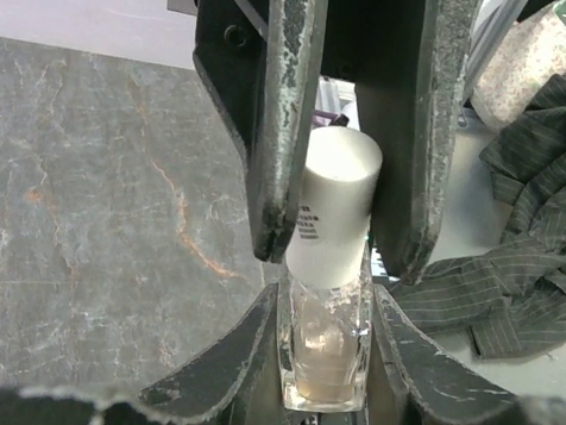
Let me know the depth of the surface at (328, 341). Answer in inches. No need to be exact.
Approximately 4 in.
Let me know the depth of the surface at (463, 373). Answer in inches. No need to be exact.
Approximately 3 in.
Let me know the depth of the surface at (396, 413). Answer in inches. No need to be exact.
Approximately 3 in.
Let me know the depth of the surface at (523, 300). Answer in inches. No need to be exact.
Approximately 23 in.
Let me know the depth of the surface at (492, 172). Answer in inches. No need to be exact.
Approximately 29 in.
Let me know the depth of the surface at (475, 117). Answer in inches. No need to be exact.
Approximately 33 in.
